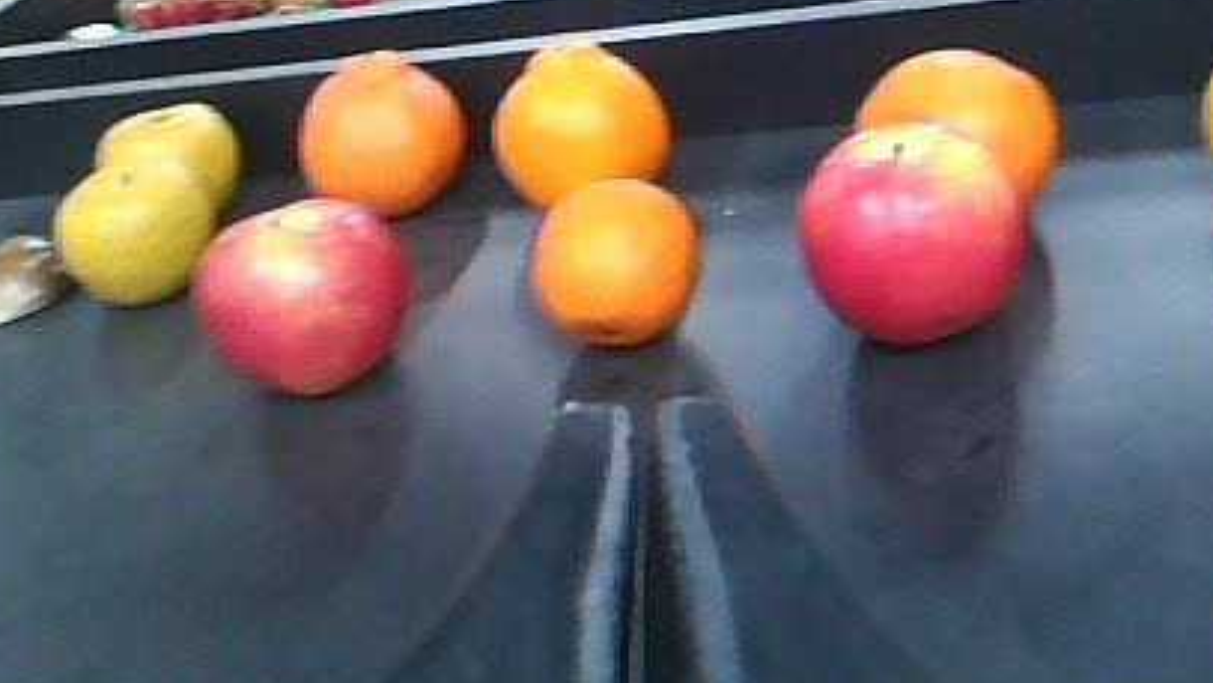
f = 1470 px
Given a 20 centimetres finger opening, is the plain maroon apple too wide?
no

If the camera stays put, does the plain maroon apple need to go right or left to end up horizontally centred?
right

